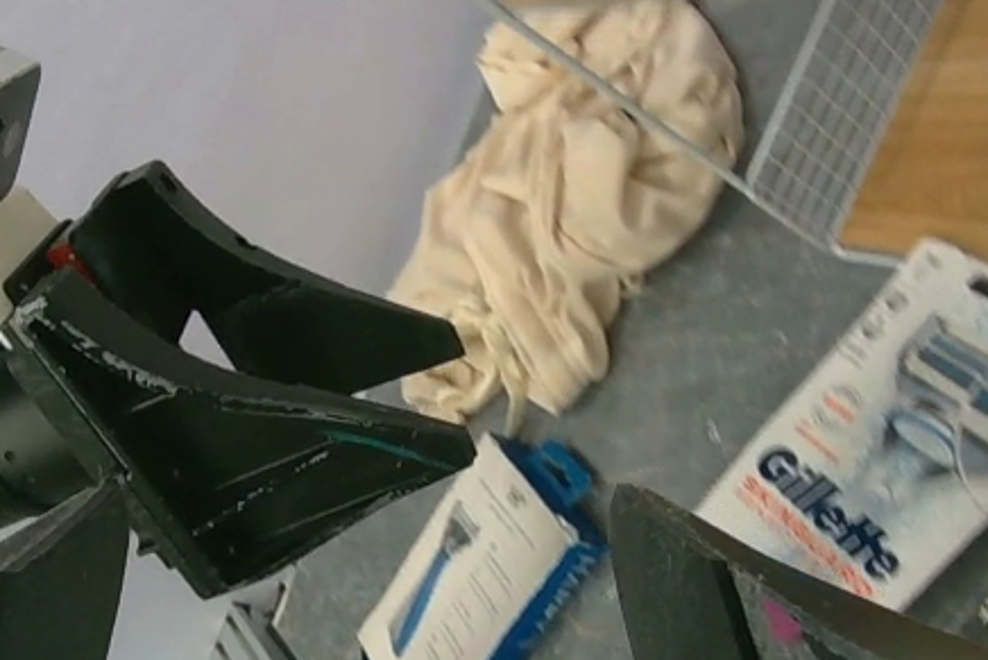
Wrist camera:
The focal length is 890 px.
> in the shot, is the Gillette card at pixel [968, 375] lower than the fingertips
no
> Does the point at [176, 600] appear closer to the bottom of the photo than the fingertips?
yes
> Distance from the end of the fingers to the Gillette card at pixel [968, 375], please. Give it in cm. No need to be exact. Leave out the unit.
34
